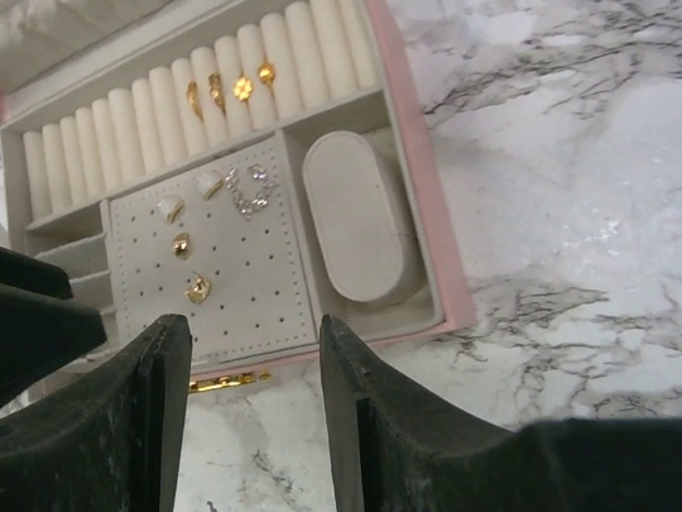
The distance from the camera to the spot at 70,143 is 0.301 m.
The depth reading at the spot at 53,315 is 0.171 m.
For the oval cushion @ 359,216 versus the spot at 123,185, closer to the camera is the oval cushion @ 359,216.
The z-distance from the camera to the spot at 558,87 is 0.285 m.
